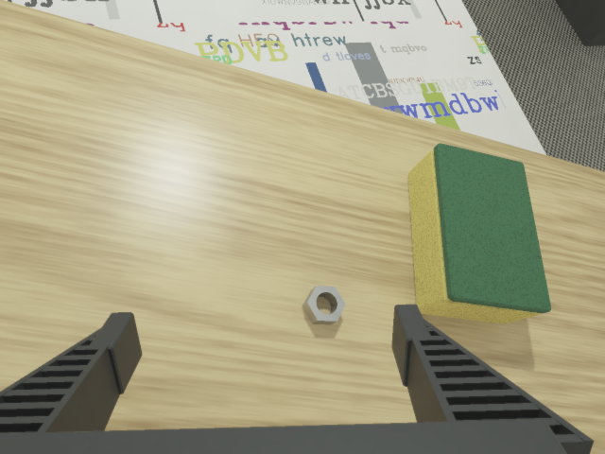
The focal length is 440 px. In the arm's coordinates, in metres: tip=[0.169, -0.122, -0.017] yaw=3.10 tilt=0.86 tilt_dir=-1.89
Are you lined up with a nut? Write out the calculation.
Nut: at (332, 299)
Where the gripper would land if lowered vertically: (232, 357)
Gap right in the image ≈ 0.053 m
Gap up in the image ≈ 0.032 m
Image right, in the arm's axes = (cos(yaw), sin(yaw)) = (cos(3.10), sin(3.10)) = (-0.999, 0.042)
Image up, in the arm's axes = (-sin(yaw), cos(yaw)) = (-0.042, -0.999)
Move = gap right × image right + gap up × image up = 0.053 × (-0.999, 0.042) + 0.032 × (-0.042, -0.999) = (-0.054, -0.030) m
Target = tip + move = (0.169, -0.122) + (-0.054, -0.030) = (0.115, -0.152) m
Distance to move = √((-0.054)² + (-0.030)²) = 0.062 m
Lined up (within 0.02 m)? 0.062 ≥ 0.02, so no
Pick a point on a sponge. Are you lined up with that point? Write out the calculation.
Sponge: at (475, 237)
Where the gripper would land if lowered vertically: (232, 357)
Gap right in the image ≈ 0.129 m
Gap up in the image ≈ 0.063 m
Image right, in the arm's axes = (cos(yaw), sin(yaw)) = (cos(3.10), sin(3.10)) = (-0.999, 0.042)
Image up, in the arm's axes = (-sin(yaw), cos(yaw)) = (-0.042, -0.999)
Move = gap right × image right + gap up × image up = 0.129 × (-0.999, 0.042) + 0.063 × (-0.042, -0.999) = (-0.132, -0.058) m
Target = tip + move = (0.169, -0.122) + (-0.132, -0.058) = (0.037, -0.180) m
Distance to move = √((-0.132)² + (-0.058)²) = 0.144 m
Lined up (within 0.02 m)? 0.144 ≥ 0.02, so no
